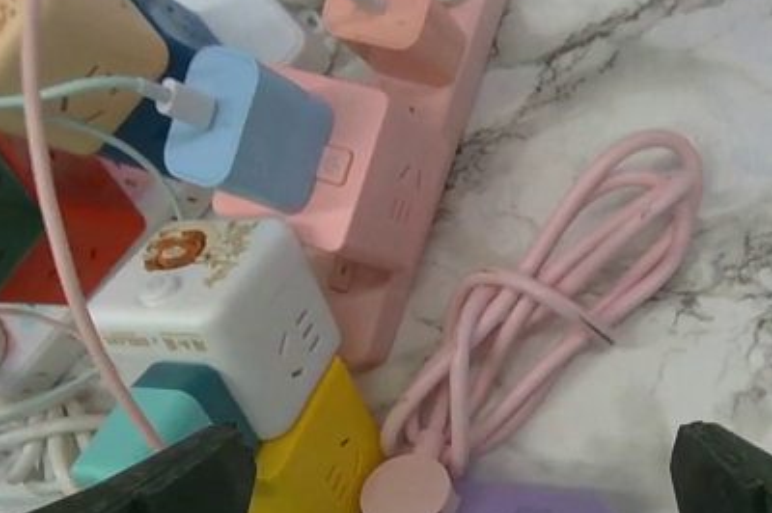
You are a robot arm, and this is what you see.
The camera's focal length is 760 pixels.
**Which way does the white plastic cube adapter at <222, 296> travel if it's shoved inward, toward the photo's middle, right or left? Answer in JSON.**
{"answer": "right"}

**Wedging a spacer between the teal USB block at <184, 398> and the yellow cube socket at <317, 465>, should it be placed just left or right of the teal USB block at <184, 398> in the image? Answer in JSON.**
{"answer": "right"}

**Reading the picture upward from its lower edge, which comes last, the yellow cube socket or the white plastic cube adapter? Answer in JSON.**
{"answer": "the white plastic cube adapter"}

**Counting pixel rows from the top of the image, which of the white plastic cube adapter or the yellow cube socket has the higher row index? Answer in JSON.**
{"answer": "the yellow cube socket"}

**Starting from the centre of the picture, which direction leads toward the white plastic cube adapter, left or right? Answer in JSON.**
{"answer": "left"}

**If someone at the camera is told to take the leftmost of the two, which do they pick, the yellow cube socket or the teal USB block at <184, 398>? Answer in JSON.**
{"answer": "the teal USB block"}

